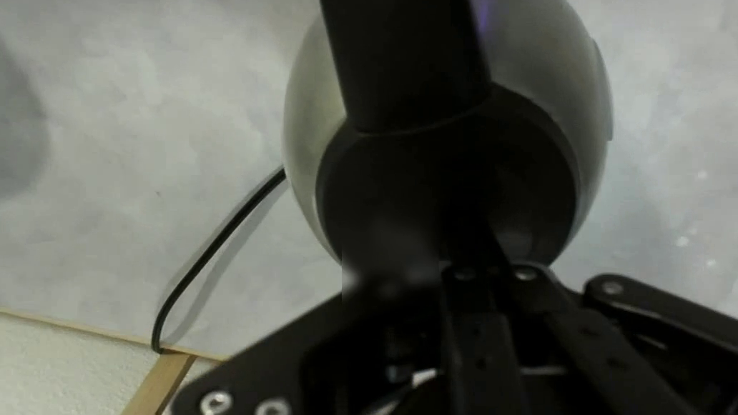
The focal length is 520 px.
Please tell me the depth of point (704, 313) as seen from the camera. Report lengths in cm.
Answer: 11.1 cm
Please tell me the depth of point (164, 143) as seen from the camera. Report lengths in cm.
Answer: 40.9 cm
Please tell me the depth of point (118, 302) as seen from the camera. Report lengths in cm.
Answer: 48.2 cm
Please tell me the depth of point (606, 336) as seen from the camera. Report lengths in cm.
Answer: 9.6 cm
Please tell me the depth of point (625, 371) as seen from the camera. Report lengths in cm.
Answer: 8.7 cm
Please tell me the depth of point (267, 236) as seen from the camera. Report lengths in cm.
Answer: 43.2 cm
